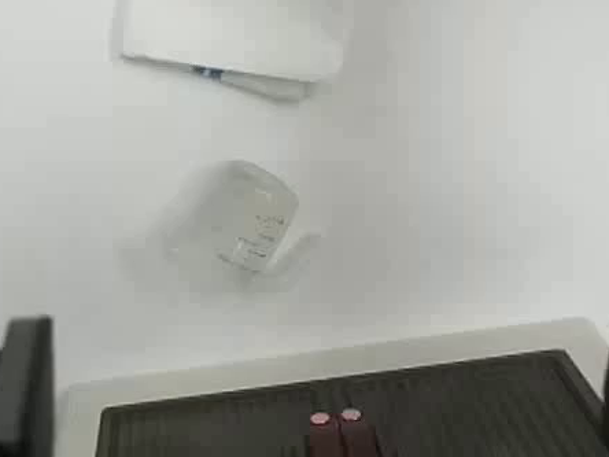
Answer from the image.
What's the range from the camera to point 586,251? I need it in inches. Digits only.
35
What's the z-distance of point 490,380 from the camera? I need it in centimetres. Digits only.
84
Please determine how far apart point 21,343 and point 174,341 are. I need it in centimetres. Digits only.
77
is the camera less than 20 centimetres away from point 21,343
Yep.
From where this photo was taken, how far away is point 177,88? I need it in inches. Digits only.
32
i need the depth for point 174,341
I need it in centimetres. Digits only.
90
